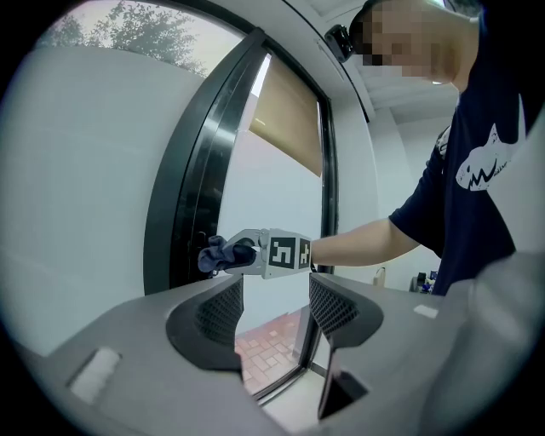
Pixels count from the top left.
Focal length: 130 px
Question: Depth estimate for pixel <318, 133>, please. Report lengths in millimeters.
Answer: 831mm

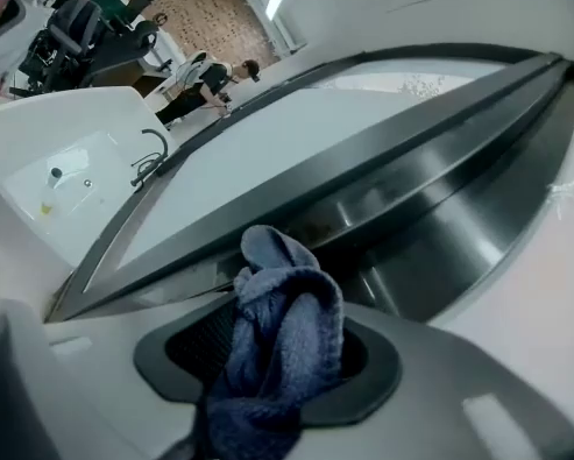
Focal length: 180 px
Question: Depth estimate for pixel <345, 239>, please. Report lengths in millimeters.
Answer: 132mm

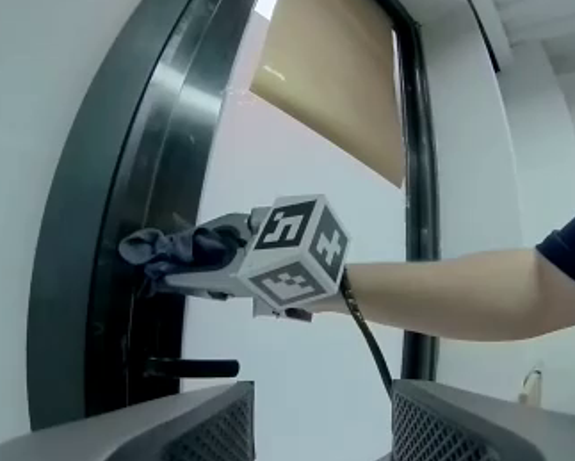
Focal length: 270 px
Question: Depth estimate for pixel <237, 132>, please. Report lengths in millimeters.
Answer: 465mm

